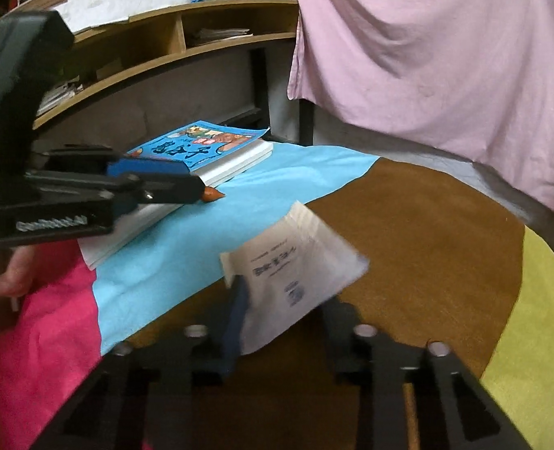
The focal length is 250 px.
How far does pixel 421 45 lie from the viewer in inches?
20.48

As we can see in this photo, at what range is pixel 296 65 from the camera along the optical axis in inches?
30.39

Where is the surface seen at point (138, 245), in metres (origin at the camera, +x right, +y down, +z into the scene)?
(-0.098, 0.015, 0.159)

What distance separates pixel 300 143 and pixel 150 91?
71.8cm

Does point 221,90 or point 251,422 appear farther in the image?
point 221,90

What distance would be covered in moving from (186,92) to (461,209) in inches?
41.87

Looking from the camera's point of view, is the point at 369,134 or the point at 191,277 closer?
the point at 191,277

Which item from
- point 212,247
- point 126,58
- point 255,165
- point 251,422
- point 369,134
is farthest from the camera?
point 369,134

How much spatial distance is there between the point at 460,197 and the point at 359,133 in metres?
0.871

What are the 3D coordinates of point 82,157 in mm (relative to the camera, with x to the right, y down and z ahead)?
(-132, -45, 127)

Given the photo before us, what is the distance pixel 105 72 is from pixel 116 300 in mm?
722

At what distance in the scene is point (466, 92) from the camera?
52.1 centimetres

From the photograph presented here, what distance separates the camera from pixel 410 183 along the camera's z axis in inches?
7.00

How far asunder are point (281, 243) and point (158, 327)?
0.245 feet

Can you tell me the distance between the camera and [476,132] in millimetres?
578

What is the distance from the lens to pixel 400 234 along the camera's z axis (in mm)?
141

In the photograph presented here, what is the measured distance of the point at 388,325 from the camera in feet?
0.335

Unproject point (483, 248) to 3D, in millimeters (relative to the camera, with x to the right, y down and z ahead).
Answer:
(135, 16, 122)

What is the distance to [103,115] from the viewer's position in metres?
0.697

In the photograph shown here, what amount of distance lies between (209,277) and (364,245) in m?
0.088

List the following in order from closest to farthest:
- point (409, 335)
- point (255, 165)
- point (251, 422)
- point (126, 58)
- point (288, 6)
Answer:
point (251, 422), point (409, 335), point (255, 165), point (126, 58), point (288, 6)

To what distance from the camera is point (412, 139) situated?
2.462 feet
